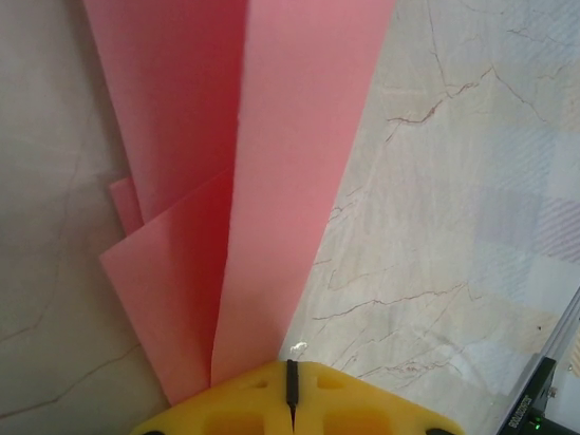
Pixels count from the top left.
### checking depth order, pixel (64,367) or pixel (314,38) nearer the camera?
That's pixel (64,367).

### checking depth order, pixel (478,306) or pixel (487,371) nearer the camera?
That's pixel (478,306).

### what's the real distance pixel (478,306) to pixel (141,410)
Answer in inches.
Roughly 6.8 inches in a straight line.

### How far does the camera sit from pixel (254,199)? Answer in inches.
2.9 inches from the camera.

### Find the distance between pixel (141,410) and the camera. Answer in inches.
2.7 inches or so.

